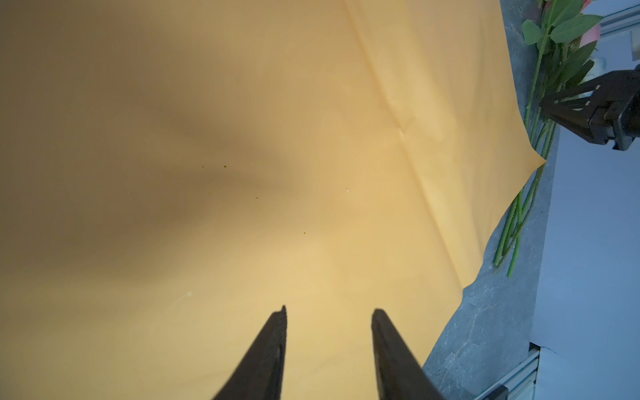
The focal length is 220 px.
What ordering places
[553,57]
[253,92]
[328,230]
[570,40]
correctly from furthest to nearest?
[553,57] → [570,40] → [328,230] → [253,92]

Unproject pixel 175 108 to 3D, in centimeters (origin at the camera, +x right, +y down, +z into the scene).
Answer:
(-8.2, -4.5, 12.5)

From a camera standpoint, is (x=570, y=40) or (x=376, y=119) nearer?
(x=376, y=119)

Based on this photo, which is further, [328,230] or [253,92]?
[328,230]

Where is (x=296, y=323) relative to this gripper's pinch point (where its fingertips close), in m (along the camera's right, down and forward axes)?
(-0.021, 0.042, 0.082)

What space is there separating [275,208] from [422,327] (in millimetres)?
232

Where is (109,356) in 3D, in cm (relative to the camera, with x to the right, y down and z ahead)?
(-11.3, 7.9, 11.8)

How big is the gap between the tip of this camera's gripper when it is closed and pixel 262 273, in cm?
7.7

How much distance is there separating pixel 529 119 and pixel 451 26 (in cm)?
27.7

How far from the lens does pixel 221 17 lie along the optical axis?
133 millimetres

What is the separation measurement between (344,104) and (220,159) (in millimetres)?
103

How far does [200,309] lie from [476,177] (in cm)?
34.5

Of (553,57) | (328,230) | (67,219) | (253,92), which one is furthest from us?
(553,57)

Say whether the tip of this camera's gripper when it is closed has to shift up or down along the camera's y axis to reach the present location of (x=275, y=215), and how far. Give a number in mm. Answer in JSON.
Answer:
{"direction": "up", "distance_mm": 39}

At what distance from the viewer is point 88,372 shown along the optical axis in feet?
0.374

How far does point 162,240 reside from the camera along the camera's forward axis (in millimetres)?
126

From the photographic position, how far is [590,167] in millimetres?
480

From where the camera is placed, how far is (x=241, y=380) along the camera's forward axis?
2.41 inches

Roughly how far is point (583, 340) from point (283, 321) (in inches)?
29.72

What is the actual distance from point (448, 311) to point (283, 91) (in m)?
0.320

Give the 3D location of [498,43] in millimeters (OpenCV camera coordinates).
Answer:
(248, -204, 319)

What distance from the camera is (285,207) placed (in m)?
0.164

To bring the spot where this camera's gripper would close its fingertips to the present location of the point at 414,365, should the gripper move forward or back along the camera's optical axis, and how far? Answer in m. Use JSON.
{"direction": "back", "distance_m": 0.029}

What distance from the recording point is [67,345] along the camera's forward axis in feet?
0.359

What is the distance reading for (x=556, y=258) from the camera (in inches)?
20.02

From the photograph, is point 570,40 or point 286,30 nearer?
point 286,30

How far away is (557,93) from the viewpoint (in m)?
0.347
